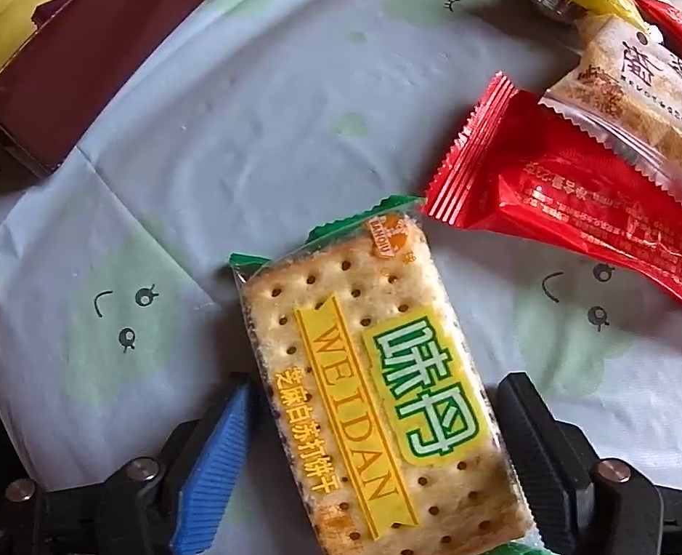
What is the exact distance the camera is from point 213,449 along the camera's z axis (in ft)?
0.286

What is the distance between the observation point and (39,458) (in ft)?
0.416

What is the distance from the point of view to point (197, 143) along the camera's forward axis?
15.6 centimetres

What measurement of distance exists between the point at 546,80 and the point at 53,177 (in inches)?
8.40

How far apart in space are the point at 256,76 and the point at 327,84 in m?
0.031

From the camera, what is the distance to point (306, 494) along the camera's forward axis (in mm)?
96

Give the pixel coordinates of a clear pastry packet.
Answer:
(648, 97)

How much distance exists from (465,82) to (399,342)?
106 millimetres

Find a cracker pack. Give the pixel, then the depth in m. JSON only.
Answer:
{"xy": [380, 403], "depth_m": 0.099}

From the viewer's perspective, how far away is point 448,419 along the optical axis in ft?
0.313

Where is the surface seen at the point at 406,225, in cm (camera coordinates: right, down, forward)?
(1.7, -1.3, 11.3)

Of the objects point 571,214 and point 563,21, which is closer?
point 571,214

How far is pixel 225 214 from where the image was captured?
0.471 ft

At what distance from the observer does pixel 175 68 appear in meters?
0.179

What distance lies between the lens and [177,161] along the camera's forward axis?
155 millimetres

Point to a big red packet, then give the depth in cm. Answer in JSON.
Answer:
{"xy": [583, 206], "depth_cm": 11.8}

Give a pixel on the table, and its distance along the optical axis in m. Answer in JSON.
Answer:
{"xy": [249, 134], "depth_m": 0.154}

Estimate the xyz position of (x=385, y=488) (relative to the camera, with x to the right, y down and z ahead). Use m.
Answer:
(0.009, 0.048, 0.093)

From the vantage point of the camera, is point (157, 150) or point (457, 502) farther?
point (157, 150)

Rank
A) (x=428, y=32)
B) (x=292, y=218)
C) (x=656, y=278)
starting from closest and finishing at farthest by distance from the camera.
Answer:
1. (x=656, y=278)
2. (x=292, y=218)
3. (x=428, y=32)

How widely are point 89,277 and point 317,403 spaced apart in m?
0.099
